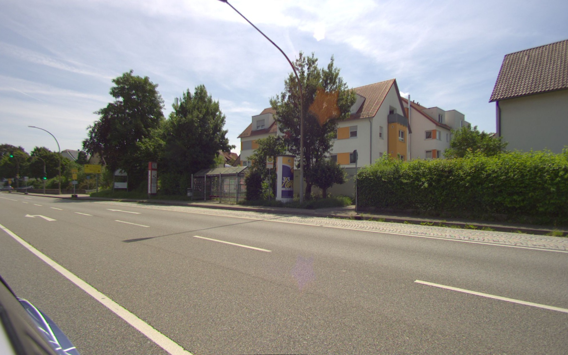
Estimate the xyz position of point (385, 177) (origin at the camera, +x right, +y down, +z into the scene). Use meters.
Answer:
(4.87, 0.02, 13.56)

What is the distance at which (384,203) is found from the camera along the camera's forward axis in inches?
540

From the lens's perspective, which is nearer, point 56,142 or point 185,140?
point 185,140

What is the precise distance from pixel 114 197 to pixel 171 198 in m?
9.11

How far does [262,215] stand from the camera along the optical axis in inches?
615

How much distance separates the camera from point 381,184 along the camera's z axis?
13.6 metres

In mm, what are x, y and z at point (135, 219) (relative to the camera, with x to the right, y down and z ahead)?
(-6392, 1883, 13144)

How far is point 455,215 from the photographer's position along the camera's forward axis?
11574 mm

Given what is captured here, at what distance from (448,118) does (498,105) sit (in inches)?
1063

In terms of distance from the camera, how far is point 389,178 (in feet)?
44.0

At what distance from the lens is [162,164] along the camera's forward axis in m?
28.9

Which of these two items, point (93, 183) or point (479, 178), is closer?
point (479, 178)

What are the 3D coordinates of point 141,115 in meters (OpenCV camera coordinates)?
(-17.52, -7.57, 37.46)

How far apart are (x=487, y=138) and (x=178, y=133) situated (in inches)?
930

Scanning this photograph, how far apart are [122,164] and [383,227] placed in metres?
30.5

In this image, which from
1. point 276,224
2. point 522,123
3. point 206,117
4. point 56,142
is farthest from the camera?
point 56,142

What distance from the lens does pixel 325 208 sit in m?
16.7

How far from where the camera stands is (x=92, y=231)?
9.75 meters

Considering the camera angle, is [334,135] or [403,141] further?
[403,141]

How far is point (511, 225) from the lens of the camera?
9643 mm

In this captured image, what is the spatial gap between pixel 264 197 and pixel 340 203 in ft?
20.7

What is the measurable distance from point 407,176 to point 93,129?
33.7 meters

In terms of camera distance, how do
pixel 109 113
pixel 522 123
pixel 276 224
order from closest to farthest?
1. pixel 276 224
2. pixel 522 123
3. pixel 109 113
